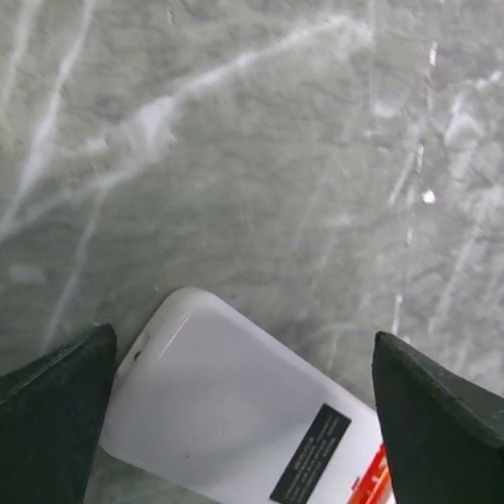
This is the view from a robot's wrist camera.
- Distance between end-effector fingertips and the dark label, in centimetres? Just the number.
= 6.4
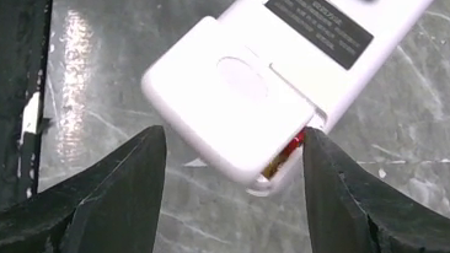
- Distance between end-effector fingertips and the white rectangular plastic remote control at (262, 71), in centimetres? Just the number.
= 2.6
